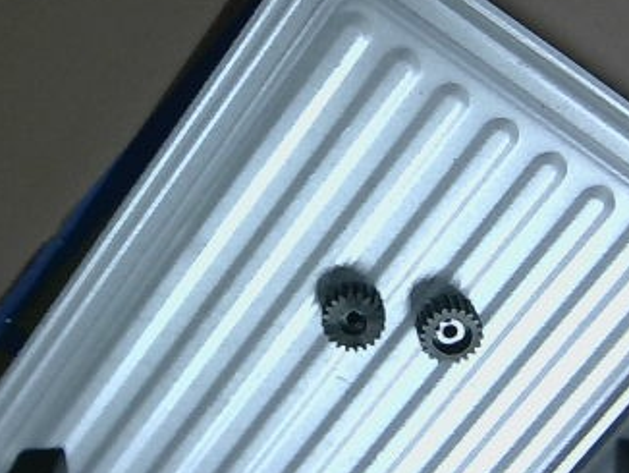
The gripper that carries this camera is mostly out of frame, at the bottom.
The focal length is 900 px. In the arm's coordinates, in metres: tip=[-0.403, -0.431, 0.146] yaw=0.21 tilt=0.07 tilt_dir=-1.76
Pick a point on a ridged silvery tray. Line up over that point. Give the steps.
Ridged silvery tray: pixel (384, 130)
Spot straight below the gripper: (317, 234)
Offset right in the image ≈ 0.023 m
Offset up in the image ≈ 0.036 m
Image right, in the arm's axes = (cos(yaw), sin(yaw)) = (cos(0.21), sin(0.21)) = (0.978, 0.208)
Image up, in the arm's axes = (-sin(yaw), cos(yaw)) = (-0.208, 0.978)
Move = offset right × image right + offset up × image up = 0.023 × (0.978, 0.208) + 0.036 × (-0.208, 0.978) = (0.015, 0.040) m
Target = tip + move = (-0.403, -0.431) + (0.015, 0.040) = (-0.388, -0.391) m
Distance to move = √(0.015² + 0.040²) = 0.043 m
Lined up before the move (within 0.02 m)? 0.043 ≥ 0.02, so no
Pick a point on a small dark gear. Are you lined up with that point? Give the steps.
Small dark gear: pixel (448, 323)
Spot straight below the gripper: (317, 234)
Offset right in the image ≈ 0.044 m
Offset up in the image ≈ -0.029 m
Image right, in the arm's axes = (cos(yaw), sin(yaw)) = (cos(0.21), sin(0.21)) = (0.978, 0.208)
Image up, in the arm's axes = (-sin(yaw), cos(yaw)) = (-0.208, 0.978)
Move = offset right × image right + offset up × image up = 0.044 × (0.978, 0.208) + (-0.029) × (-0.208, 0.978) = (0.049, -0.019) m
Target = tip + move = (-0.403, -0.431) + (0.049, -0.019) = (-0.354, -0.450) m
Distance to move = √(0.049² + (-0.019)²) = 0.053 m
Lined up (within 0.02 m)? 0.053 ≥ 0.02, so no
